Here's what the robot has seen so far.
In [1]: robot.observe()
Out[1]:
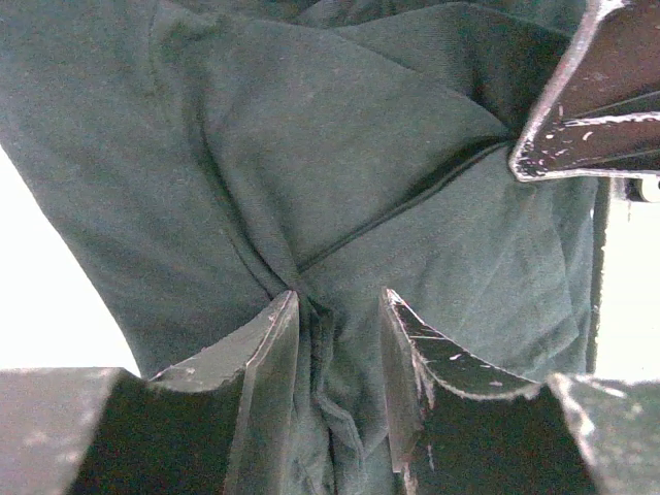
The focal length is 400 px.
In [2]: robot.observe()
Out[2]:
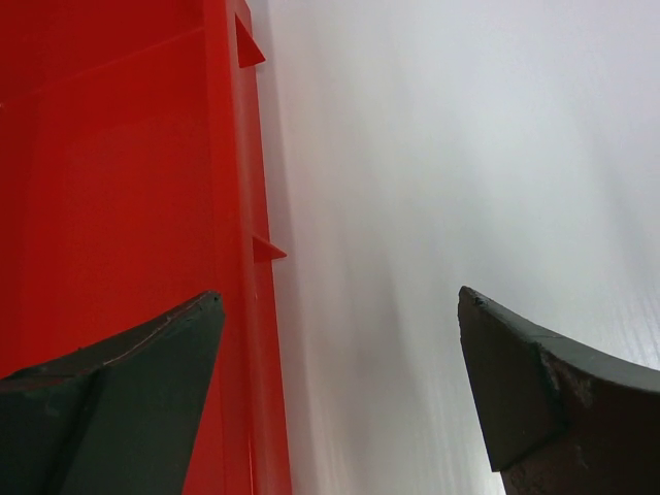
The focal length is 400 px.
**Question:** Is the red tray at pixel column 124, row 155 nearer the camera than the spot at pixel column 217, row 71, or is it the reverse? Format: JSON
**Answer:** {"answer": "spot at pixel column 217, row 71"}

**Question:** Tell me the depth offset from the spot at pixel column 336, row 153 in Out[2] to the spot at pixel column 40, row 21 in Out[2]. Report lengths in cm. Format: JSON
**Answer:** {"answer_cm": 5}

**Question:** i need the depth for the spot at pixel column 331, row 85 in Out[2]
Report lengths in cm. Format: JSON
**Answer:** {"answer_cm": 27}

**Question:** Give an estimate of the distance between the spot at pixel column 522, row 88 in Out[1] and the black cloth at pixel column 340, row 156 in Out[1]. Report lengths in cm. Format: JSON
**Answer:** {"answer_cm": 9}

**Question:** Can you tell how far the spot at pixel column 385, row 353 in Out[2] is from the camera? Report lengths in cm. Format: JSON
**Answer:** {"answer_cm": 22}

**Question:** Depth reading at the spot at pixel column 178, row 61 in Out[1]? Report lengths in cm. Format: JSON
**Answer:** {"answer_cm": 14}

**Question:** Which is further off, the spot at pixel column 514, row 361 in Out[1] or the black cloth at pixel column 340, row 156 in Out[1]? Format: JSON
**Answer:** {"answer": "spot at pixel column 514, row 361 in Out[1]"}

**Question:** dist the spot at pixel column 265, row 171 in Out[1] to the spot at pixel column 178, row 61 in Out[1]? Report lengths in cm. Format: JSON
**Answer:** {"answer_cm": 5}

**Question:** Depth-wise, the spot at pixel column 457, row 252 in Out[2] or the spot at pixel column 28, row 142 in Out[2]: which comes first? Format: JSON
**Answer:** {"answer": "spot at pixel column 457, row 252 in Out[2]"}

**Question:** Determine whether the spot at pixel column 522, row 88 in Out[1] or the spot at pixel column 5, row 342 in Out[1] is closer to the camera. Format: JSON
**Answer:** {"answer": "spot at pixel column 5, row 342 in Out[1]"}

